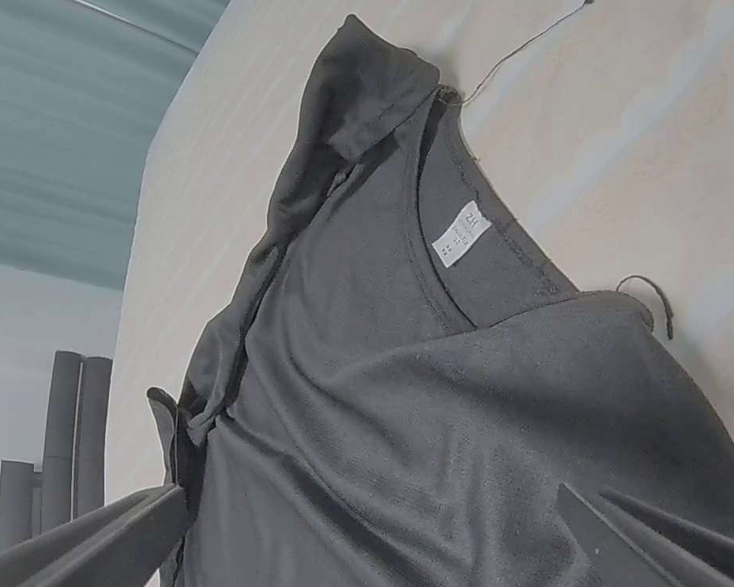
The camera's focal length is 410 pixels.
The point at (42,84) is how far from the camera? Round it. It's roughly 123 centimetres from the lens.
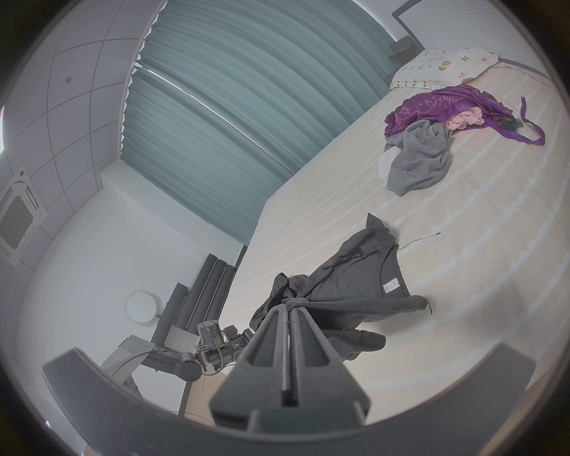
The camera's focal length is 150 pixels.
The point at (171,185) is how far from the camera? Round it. It's roughly 202 centimetres from the lens.
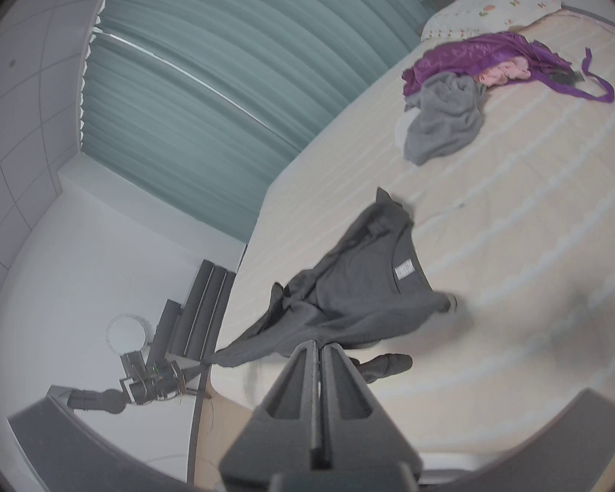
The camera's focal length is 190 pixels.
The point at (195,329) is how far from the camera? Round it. It's roughly 191 centimetres from the lens.
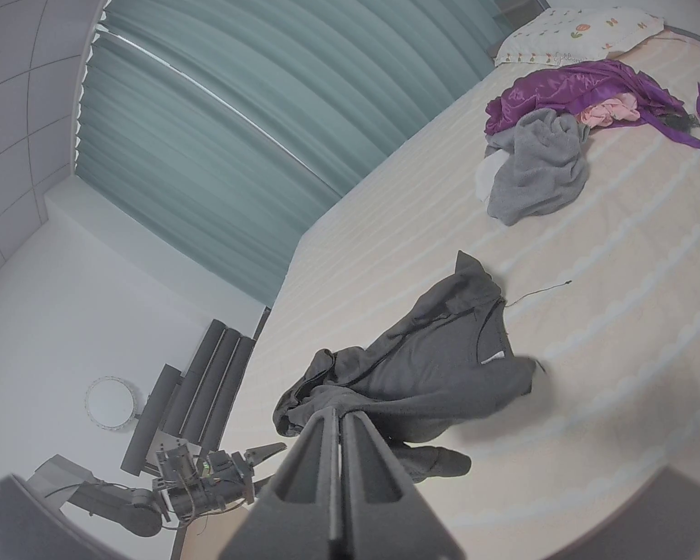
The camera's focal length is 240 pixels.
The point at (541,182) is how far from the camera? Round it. It's roughly 29 centimetres from the lens.
